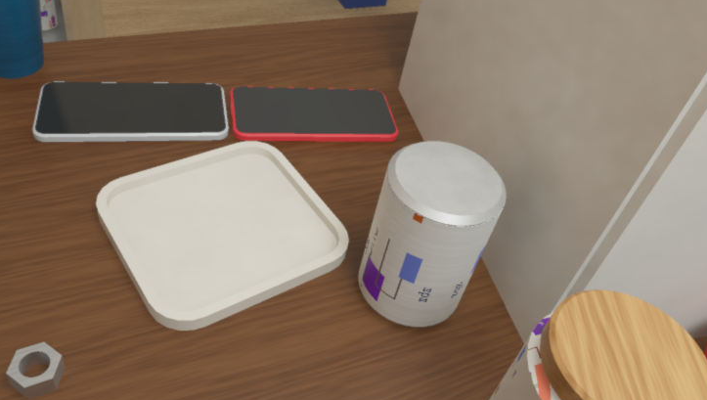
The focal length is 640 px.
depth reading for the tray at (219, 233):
46.8 cm
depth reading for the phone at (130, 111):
54.0 cm
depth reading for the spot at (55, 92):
54.2 cm
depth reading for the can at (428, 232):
37.4 cm
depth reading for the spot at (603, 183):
35.9 cm
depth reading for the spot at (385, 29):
72.9 cm
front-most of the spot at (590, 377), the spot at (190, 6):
the spot at (590, 377)
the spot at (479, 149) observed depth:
49.3 cm
